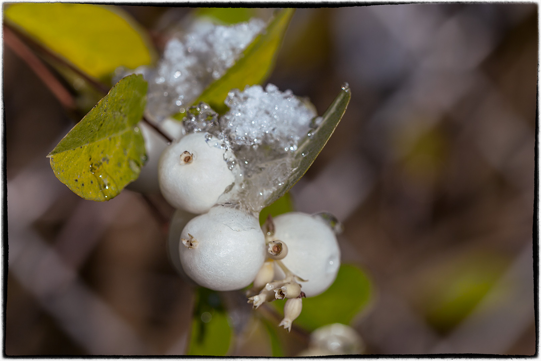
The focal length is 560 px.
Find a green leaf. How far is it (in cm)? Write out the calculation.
Pixel: (85, 34)
Endpoints: (5, 11), (154, 55)
Span in the image = √((154 - 5)² + (55 - 11)²) = 155 px
Real span ≈ 2.3 cm
Depth = focal length · real span / span in the image = 560 · 2.3 / 155 = 8.3 cm
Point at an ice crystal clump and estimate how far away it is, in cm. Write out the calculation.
Pixel: (194, 65)
Endpoints: (146, 104), (256, 18)
Span in the image = √((256 - 146)² + (104 - 18)²) = 140 px
Real span ≈ 2.0 cm
Depth = focal length · real span / span in the image = 560 · 2.0 / 140 = 8.0 cm
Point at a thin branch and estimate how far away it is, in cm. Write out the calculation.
Pixel: (50, 77)
Endpoints: (3, 30), (170, 142)
Span in the image = √((170 - 3)² + (142 - 30)²) = 201 px
Real span ≈ 2.9 cm
Depth = focal length · real span / span in the image = 560 · 2.9 / 201 = 8.1 cm
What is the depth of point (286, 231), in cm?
6.5
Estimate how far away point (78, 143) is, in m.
0.058
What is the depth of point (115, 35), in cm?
8.6
